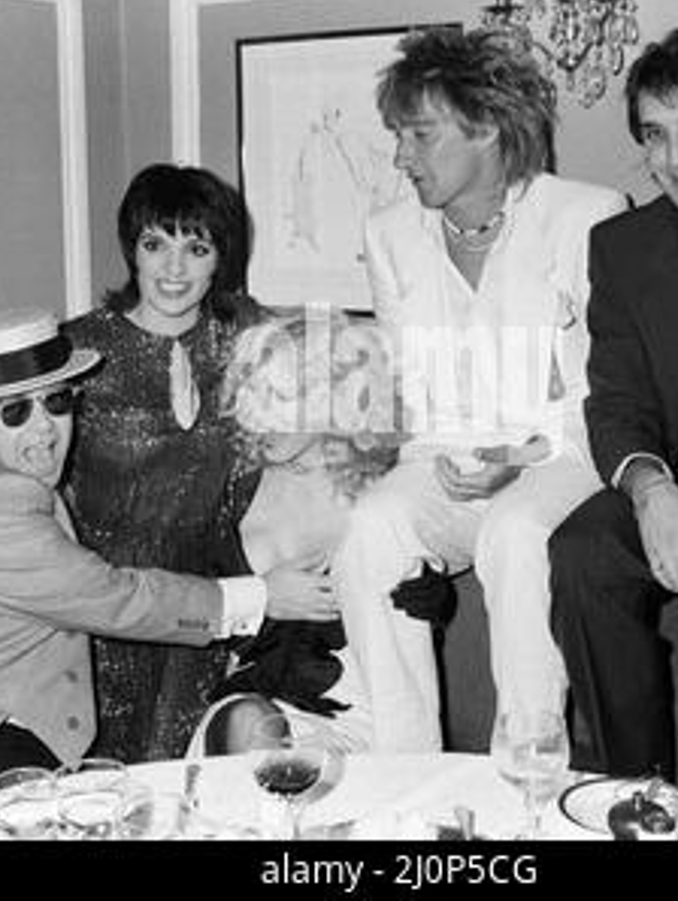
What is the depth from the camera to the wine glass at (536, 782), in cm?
160.6
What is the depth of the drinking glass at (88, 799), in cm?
164.9
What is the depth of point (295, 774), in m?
1.61
